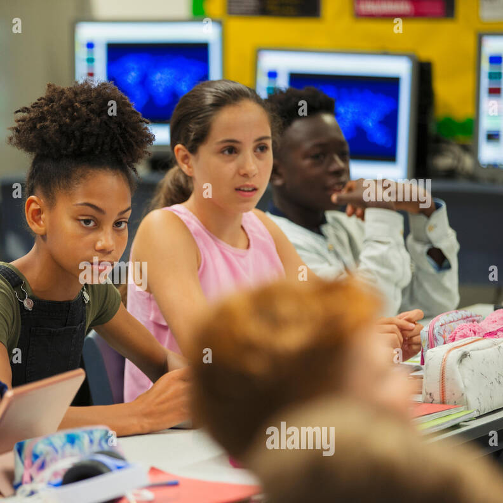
Does the camera see the black headphone at a greater distance than point <3, 333>? (yes/no)

no

At what distance from the camera does the rose gold tablet case at <14, 428> appear in m?

2.14

What's the camera depth reading for the computer monitor at <357, 101> in m?

4.67

Where along the depth axis is the girl with curly afro hair at <74, 260>, counting from the camera in m?

2.54

In three-dimensional space, how far apart are the computer monitor at <357, 101> and the girl with curly afro hair at <74, 260> in m?

2.34

So how far away from us is point <386, 444> in this picture in m?

1.53

I wonder if point <282, 192> is further away from the camera than point <97, 469>. (yes/no)

yes

